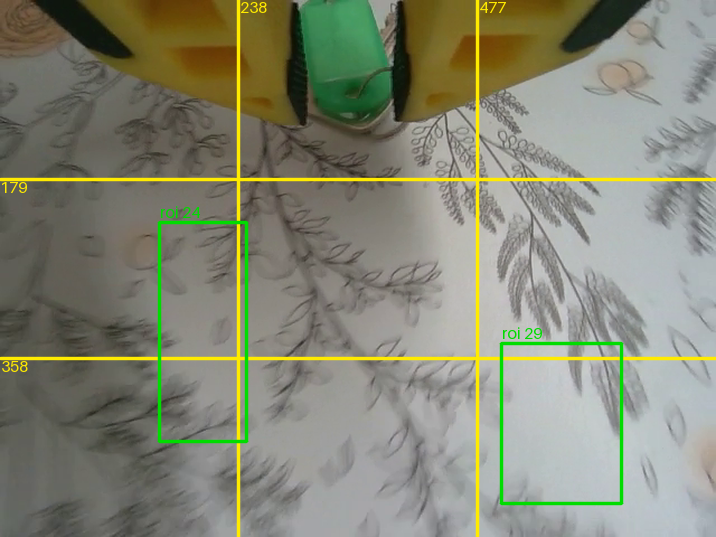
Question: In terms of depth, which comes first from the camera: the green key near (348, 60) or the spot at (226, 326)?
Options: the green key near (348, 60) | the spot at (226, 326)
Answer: the spot at (226, 326)

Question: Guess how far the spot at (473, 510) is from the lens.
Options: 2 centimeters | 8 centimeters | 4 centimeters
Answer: 8 centimeters

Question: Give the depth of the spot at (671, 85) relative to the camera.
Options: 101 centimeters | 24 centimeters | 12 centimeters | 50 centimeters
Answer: 12 centimeters

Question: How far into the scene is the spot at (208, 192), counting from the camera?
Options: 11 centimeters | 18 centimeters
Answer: 11 centimeters

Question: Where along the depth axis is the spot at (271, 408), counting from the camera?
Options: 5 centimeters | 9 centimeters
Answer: 9 centimeters

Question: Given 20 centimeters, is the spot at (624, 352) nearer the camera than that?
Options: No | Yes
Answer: Yes

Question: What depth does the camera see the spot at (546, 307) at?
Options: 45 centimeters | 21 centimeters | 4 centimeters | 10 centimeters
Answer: 10 centimeters

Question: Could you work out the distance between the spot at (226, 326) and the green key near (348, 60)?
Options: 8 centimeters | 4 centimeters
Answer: 8 centimeters

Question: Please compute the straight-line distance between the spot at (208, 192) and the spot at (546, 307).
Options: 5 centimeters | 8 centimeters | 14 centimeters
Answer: 8 centimeters

